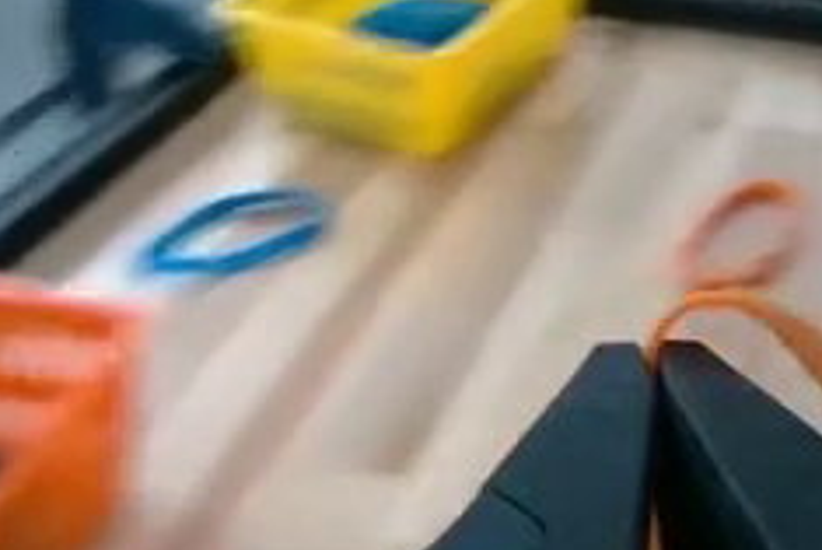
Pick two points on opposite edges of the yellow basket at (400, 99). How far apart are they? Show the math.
Real span ≈ 15.7 cm
Edge pixels: (218, 6), (558, 51)
Span in the image = √((558 - 218)² + (51 - 6)²) = 343 px
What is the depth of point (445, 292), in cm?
41.0
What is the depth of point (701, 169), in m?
0.479
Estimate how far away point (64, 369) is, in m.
0.320
